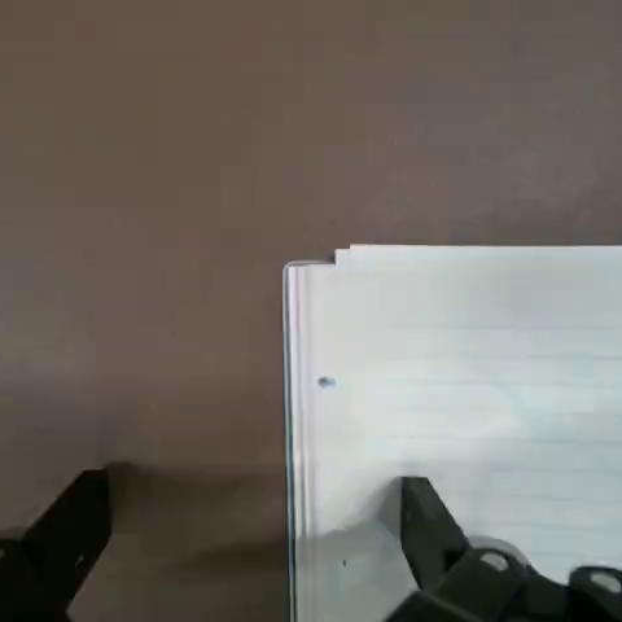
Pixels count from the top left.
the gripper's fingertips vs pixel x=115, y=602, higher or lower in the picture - higher
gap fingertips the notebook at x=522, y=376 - 8 centimeters
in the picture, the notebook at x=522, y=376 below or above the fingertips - above
